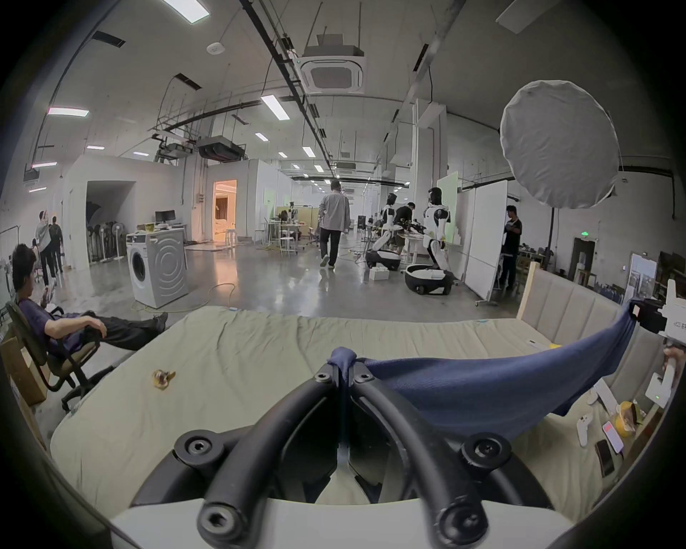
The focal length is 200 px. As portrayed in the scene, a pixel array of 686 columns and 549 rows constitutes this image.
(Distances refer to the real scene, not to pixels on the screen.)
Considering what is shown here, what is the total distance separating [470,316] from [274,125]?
24.970 ft

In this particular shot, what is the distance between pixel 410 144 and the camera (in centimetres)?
583.7

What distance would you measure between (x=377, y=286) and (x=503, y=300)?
2.20 metres

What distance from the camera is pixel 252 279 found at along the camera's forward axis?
310.3cm

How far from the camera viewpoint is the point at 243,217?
6.21 metres

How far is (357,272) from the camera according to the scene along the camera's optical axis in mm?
3828

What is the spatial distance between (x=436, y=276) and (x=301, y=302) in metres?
1.87

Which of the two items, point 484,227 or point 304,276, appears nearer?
point 484,227

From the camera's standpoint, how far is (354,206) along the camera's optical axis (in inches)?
270.16

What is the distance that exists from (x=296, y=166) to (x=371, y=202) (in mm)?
3320

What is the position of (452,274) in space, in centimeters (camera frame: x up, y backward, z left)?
(2.1, -276.8, -162.9)

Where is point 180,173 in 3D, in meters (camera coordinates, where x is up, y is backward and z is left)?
(3.582, -5.031, 5.703)

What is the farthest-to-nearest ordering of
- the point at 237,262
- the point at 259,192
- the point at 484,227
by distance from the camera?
1. the point at 259,192
2. the point at 237,262
3. the point at 484,227

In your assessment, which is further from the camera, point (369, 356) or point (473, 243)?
point (473, 243)

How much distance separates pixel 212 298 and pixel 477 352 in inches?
102.94

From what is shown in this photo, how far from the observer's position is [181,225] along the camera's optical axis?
5486mm

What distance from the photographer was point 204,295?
216.2cm

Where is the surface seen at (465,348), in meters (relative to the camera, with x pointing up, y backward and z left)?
(-0.319, -0.757, -0.534)

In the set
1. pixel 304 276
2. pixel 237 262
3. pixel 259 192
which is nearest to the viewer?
pixel 304 276

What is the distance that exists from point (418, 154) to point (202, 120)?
23.946ft

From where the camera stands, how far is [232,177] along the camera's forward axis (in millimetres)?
5845

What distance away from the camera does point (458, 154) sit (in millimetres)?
5431
